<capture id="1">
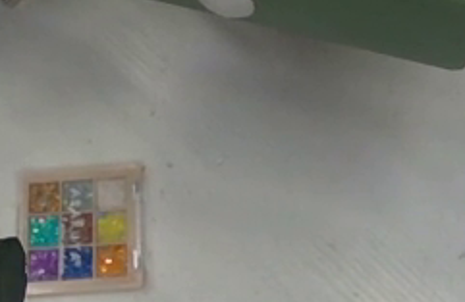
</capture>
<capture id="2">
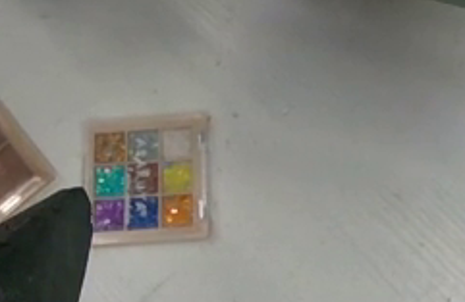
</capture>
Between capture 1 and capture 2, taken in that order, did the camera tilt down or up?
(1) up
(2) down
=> 2
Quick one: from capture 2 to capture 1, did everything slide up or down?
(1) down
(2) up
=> 1
